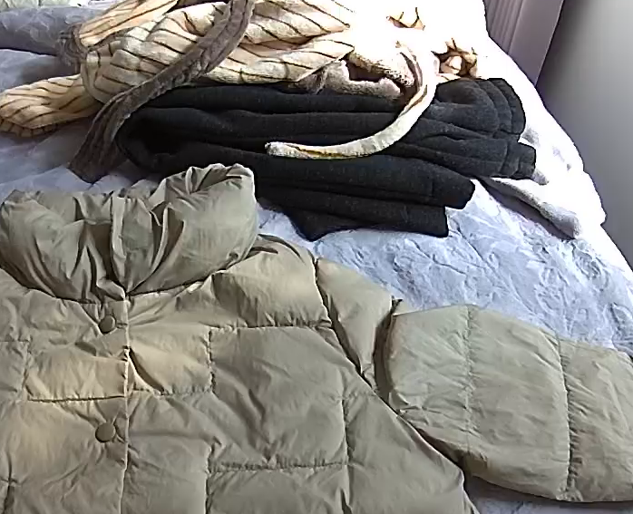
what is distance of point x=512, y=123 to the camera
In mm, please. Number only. 643
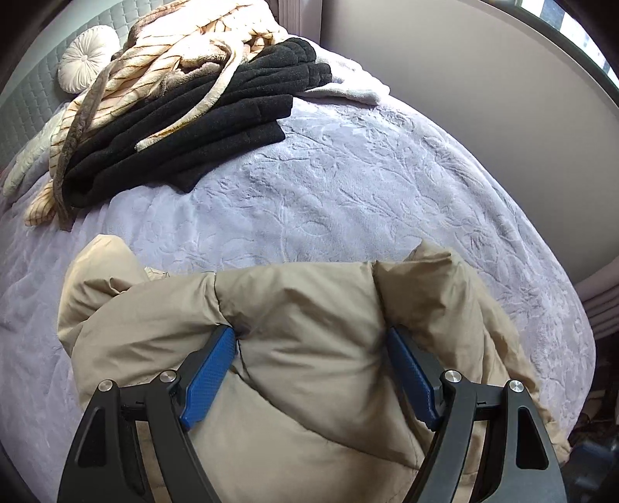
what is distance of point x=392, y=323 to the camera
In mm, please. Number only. 116
